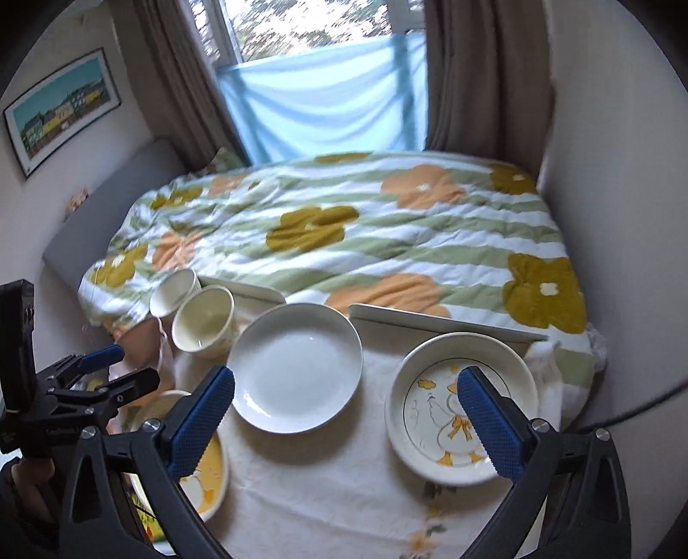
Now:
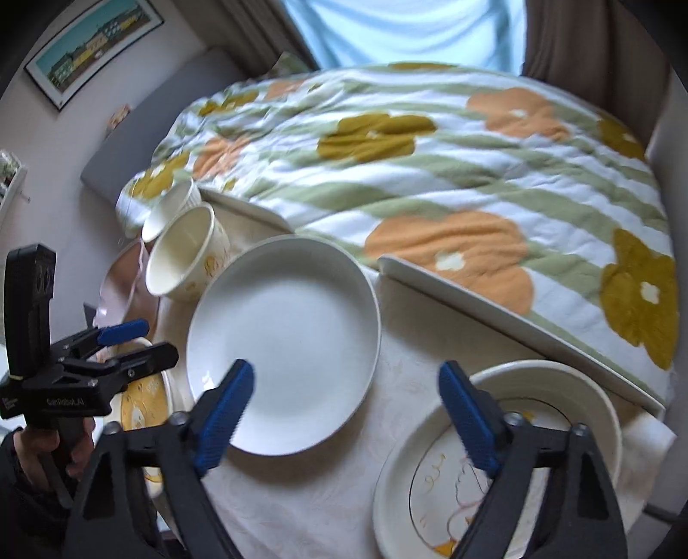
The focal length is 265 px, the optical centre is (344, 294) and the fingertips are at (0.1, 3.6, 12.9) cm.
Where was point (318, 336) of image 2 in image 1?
[321, 358]
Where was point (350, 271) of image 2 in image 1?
[334, 316]
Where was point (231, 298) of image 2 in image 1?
[254, 348]
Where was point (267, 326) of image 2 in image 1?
[283, 360]
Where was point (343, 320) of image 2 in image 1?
[335, 346]
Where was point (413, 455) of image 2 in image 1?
[398, 404]
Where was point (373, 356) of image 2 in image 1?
[359, 361]
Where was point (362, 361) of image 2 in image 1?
[352, 365]
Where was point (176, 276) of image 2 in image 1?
[195, 341]
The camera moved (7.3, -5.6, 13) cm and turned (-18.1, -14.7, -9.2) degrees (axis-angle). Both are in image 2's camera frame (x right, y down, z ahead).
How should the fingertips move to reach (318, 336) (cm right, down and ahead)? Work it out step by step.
In image 1: (321, 358)
Lens distortion: small
With the camera's turn undone = (321, 358) rotated by (18.1, 14.7, 9.2) degrees = (386, 274)
Disparity in x = 386 - 318 = 68 px
Pixels from centre = 386 - 344 = 42 px
Depth = (focal length * move right - pixels from centre * move ahead) / disparity = (265 * 7.3 - 42 * 13) / 68 = (1934.5 - 546) / 68 = 1388.5 / 68 = 20.4 cm
Right of the camera = (x - centre x) * depth / focal length = (318 - 344) * 20.4 / 265 = -2.0 cm
Down from the camera = (y - centre y) * depth / focal length = (336 - 294) * 20.4 / 265 = 3.2 cm
From the fingertips = (right, down, depth) - fingertips = (-2.0, 3.2, 20.4) - (0.1, 3.6, 12.9) = (-2.1, -0.4, 7.5) cm
Would closing now pinch that exact spot? no
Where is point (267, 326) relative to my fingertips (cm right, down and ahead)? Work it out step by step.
In image 1: (283, 360)
Lens distortion: small
With the camera's turn undone = (283, 360) rotated by (18.1, 14.7, 9.2) degrees = (350, 270)
Disparity in x = 350 - 267 = 83 px
Pixels from centre = 350 - 344 = 6 px
Depth = (focal length * move right - pixels from centre * move ahead) / disparity = (265 * 7.3 - 6 * 13) / 83 = (1934.5 - 78) / 83 = 1856.5 / 83 = 22.4 cm
Right of the camera ≈ -6.7 cm
Down from the camera ≈ 2.8 cm
From the fingertips = (right, down, depth) - fingertips = (-6.7, 2.8, 22.4) - (0.1, 3.6, 12.9) = (-6.8, -0.8, 9.5) cm
Would closing now pinch that exact spot? no
